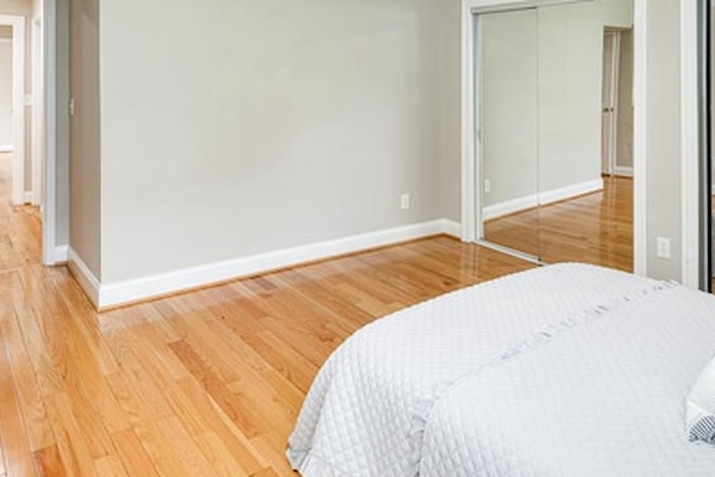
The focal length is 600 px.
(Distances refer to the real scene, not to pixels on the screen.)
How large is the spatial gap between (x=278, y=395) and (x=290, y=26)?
2652 millimetres

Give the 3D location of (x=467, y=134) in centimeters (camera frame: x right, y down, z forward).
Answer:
(94, -90, 502)

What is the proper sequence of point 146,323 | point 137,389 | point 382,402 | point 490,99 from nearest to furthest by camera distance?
point 382,402, point 137,389, point 146,323, point 490,99

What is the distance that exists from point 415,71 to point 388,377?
3739mm

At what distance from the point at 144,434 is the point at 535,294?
62.8 inches

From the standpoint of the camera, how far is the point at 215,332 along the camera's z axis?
134 inches

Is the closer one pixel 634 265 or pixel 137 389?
pixel 137 389

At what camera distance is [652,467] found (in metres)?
1.30

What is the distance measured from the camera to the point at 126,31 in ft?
11.6

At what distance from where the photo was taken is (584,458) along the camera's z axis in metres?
1.32

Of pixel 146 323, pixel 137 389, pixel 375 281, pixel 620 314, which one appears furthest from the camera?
pixel 375 281

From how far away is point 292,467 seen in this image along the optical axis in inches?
85.7

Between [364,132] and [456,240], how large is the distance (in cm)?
128

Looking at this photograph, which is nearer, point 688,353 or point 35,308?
point 688,353

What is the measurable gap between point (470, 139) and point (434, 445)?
3.81 metres

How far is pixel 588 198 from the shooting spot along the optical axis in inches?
187

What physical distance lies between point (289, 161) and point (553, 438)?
3.29 m

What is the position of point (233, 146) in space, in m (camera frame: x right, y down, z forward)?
(-0.83, -0.63, 4.08)

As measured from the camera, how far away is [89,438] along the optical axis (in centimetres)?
242

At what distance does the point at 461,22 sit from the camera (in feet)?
15.9

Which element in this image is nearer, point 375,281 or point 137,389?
point 137,389

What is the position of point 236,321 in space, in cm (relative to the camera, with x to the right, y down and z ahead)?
(-68, 46, 354)

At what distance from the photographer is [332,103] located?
452 centimetres
